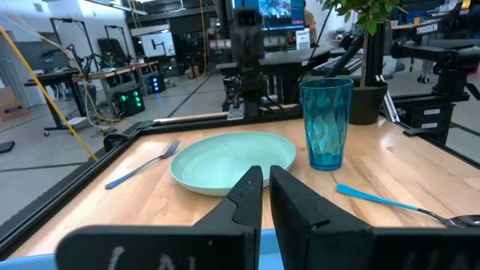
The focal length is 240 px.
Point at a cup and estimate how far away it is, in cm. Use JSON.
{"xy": [325, 93], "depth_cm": 38.4}
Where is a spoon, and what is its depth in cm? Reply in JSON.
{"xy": [469, 220], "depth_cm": 28.5}
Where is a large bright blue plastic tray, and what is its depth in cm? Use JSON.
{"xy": [268, 243], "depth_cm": 29.2}
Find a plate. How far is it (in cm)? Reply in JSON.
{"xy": [211, 164], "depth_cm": 51.4}
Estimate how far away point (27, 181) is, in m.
2.409
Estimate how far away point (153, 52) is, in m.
5.439
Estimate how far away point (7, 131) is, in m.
4.423
